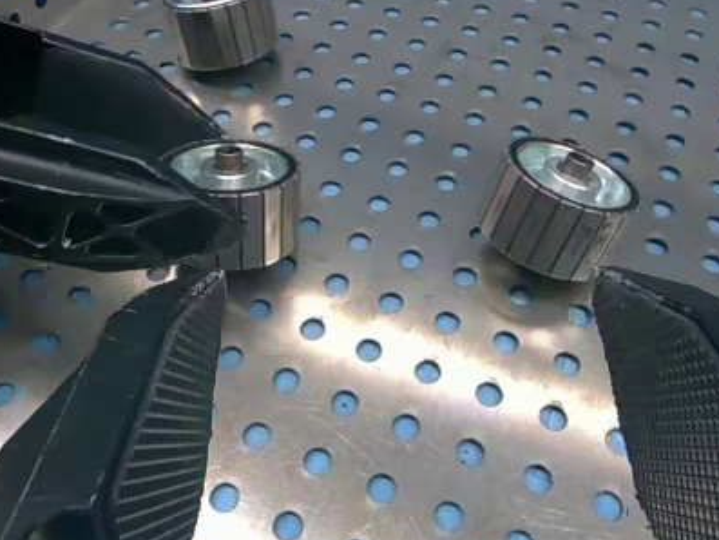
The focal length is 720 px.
delta depth the spot at pixel (357, 109) vs the spot at pixel (17, 147)? Use inches. Digits only. Answer: 4.6
What's the camera's distance to the spot at pixel (642, 35)? Use inches. Digits only. Answer: 10.9
Depth reading at the spot at pixel (131, 359)? Use inches. Digits only. Answer: 2.9
How far away from the viewer does the spot at pixel (355, 252) sit? Use inches. Digits only. Answer: 8.1
The spot at pixel (558, 484) or the spot at pixel (669, 131): which one is nearer the camera? Answer: spot at pixel (558, 484)
The spot at pixel (357, 109) from the spot at pixel (669, 131), distance? Use inches. Digits only. Answer: 4.2
